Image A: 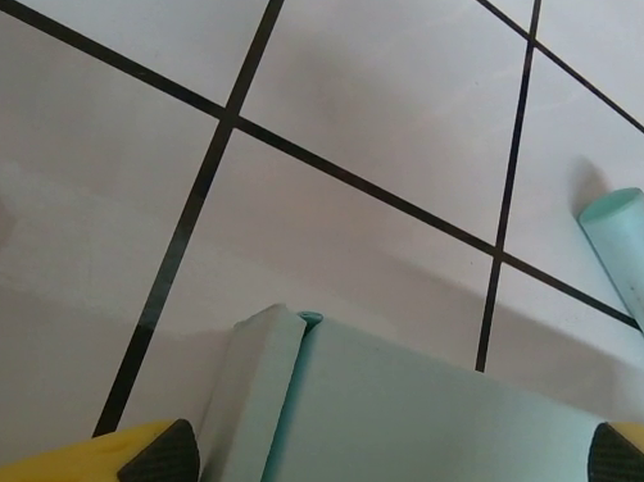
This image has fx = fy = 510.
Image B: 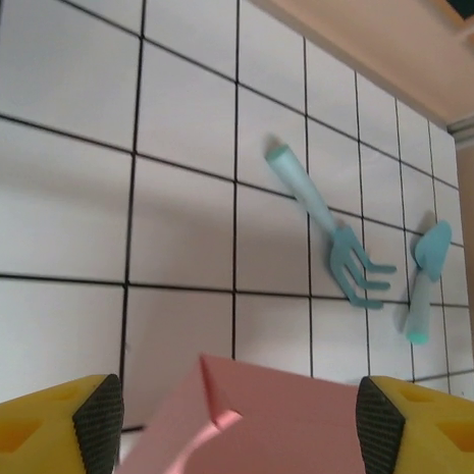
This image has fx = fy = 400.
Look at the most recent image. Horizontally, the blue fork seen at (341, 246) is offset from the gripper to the right.
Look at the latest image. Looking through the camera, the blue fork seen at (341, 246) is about 0.444 m away.
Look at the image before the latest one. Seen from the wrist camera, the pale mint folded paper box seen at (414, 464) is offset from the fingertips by 0.004 m to the right.
